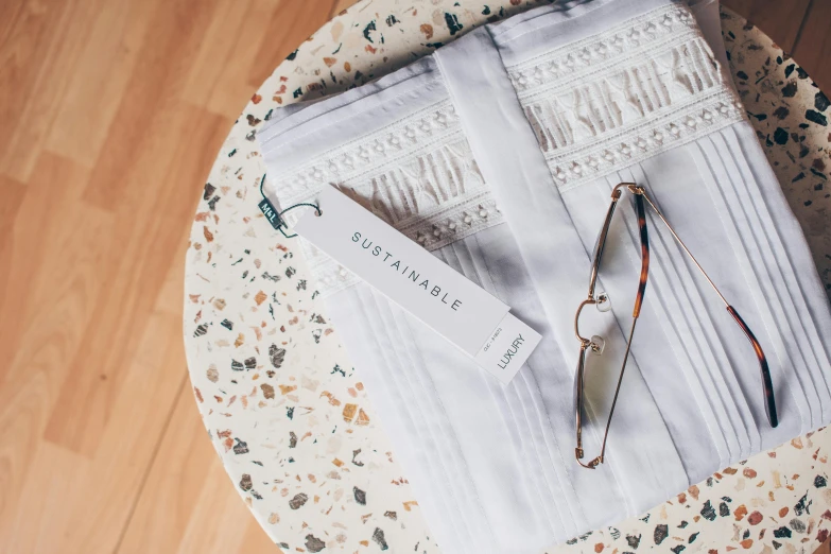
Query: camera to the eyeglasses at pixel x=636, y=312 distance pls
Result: 35.0 cm
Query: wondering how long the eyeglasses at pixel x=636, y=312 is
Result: 13.5 cm
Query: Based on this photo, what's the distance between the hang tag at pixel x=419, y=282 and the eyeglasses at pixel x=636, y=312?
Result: 10.5 cm
